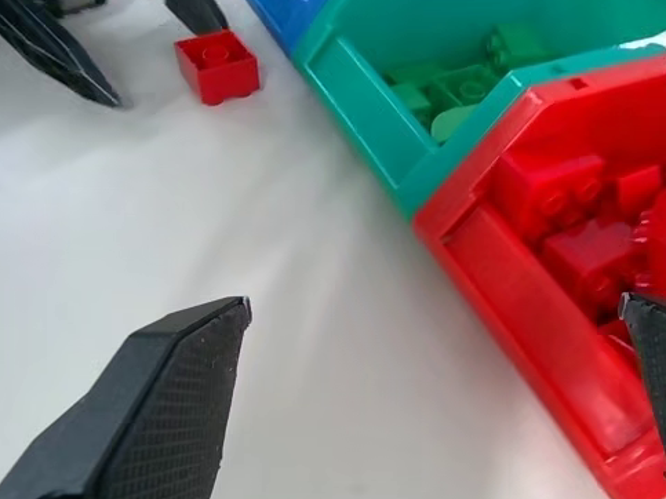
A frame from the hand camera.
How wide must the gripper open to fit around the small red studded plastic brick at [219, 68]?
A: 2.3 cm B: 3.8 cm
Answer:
B
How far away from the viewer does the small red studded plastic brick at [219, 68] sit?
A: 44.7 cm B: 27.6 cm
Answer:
B
